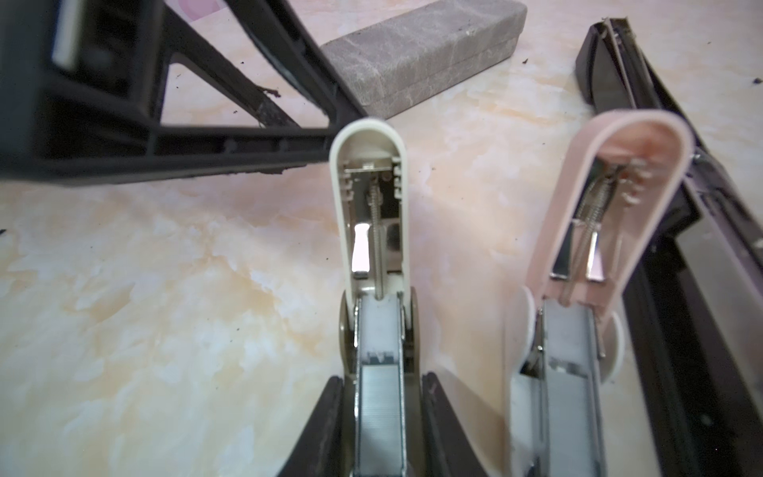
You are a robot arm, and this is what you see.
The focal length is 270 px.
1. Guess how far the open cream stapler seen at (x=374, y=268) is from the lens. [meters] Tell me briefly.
Roughly 0.09 meters from the viewpoint.
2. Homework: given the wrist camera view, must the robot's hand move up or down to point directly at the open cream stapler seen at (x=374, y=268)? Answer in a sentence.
The answer is up.
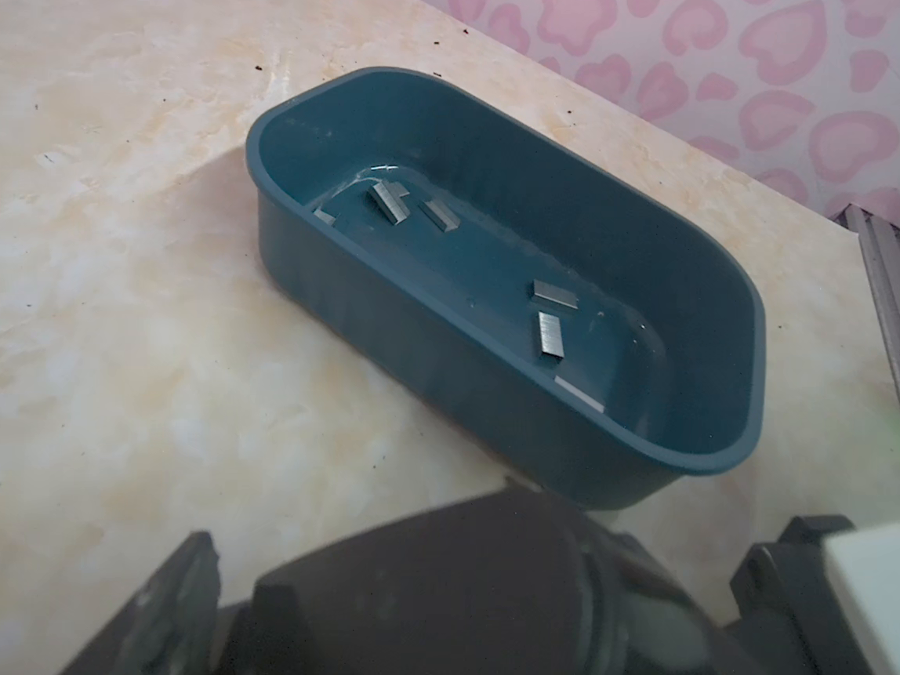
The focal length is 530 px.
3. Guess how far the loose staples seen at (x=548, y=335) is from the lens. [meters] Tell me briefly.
Roughly 0.29 meters from the viewpoint.
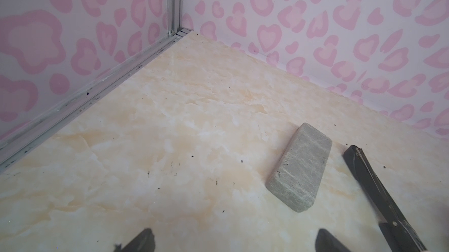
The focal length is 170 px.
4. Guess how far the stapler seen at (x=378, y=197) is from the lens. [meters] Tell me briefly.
Roughly 0.29 meters from the viewpoint.
